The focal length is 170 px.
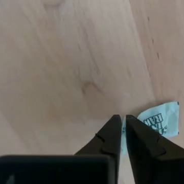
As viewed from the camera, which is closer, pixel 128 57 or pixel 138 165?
pixel 138 165

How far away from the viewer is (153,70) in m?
0.11

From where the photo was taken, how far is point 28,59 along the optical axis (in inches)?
3.60

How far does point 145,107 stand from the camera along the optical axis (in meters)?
0.12

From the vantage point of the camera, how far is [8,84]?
0.09 m

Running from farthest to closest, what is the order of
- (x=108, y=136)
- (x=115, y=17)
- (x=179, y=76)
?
(x=179, y=76) → (x=115, y=17) → (x=108, y=136)

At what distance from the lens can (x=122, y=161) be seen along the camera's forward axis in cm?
12.7

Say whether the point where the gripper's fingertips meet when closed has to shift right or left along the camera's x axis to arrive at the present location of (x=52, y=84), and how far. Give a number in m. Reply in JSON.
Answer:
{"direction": "left", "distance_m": 0.043}

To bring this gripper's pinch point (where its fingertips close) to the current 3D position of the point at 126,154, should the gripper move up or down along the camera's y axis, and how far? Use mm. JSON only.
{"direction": "down", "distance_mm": 29}

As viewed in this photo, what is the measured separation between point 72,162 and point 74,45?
2.82 inches

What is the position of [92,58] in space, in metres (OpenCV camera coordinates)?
(0.001, -0.020, 0.098)

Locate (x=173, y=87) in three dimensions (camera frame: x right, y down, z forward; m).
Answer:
(0.061, -0.003, 0.117)

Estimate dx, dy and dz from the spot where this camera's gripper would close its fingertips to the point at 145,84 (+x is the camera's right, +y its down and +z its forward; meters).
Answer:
(0.016, -0.025, 0.003)

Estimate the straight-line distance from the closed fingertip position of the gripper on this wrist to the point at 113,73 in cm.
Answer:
3.2

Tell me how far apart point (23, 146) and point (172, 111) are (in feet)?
0.34

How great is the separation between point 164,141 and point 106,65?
0.182 feet

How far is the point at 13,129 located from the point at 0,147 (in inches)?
0.55

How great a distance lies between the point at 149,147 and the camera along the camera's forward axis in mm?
63

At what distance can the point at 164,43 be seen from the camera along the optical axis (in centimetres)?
10.5

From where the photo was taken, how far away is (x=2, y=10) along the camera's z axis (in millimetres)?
82

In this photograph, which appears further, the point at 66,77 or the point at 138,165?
the point at 66,77

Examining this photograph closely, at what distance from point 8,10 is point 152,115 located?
10.4 cm

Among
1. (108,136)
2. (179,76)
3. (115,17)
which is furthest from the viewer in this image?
(179,76)

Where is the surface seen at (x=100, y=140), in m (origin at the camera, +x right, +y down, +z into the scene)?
(0.004, 0.020, 0.069)

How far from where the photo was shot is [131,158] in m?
0.09

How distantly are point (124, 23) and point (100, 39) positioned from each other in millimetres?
18
